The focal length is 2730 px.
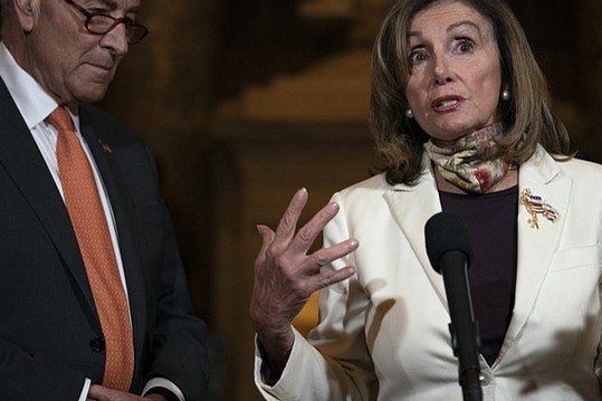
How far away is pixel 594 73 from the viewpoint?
515 inches

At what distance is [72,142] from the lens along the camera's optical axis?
18.7 feet

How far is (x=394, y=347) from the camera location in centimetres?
504

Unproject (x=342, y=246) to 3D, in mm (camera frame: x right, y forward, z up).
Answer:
(70, 4614, -77)

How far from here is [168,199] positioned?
42.4 ft

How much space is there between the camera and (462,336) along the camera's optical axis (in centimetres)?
399

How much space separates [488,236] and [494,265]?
88mm

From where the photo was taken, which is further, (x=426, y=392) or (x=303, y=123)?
(x=303, y=123)

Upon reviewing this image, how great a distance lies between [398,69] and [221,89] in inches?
363

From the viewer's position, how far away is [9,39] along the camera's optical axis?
5811 millimetres

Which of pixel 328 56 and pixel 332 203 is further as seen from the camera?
pixel 328 56

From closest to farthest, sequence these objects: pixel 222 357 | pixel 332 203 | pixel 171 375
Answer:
pixel 332 203 < pixel 171 375 < pixel 222 357

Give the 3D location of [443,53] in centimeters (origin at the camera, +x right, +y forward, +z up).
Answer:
(28, 536, 29)

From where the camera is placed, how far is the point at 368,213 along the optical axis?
5387 millimetres

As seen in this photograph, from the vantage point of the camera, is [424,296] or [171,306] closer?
[424,296]

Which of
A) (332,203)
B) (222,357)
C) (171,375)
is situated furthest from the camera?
(222,357)

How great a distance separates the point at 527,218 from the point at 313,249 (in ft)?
19.6

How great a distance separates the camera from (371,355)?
5.23m

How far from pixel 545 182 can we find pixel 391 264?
344mm

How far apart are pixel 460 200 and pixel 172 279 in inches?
39.7

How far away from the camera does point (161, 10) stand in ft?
42.2

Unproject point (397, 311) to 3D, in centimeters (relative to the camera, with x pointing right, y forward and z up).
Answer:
(18, 510, -21)

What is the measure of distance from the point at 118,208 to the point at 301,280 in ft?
3.84
